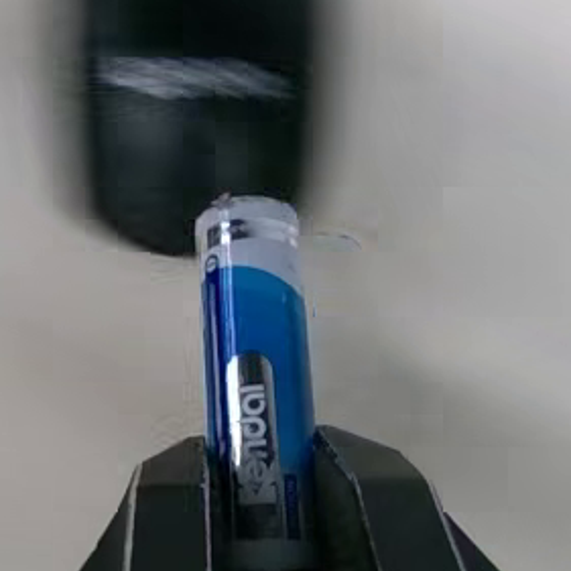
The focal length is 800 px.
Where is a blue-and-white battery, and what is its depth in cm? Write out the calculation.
Position in the image: (248, 236)
Opposite edges: (207, 391), (310, 385)
Apparent span = √((310 - 207)² + (391 - 385)²) = 103 px
Real span ≈ 1.2 cm
Distance = focal length × real span / apparent span = 800 × 1.2 / 103 = 9.3 cm
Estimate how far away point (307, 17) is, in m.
0.154
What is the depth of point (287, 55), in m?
0.147
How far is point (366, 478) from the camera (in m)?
0.081
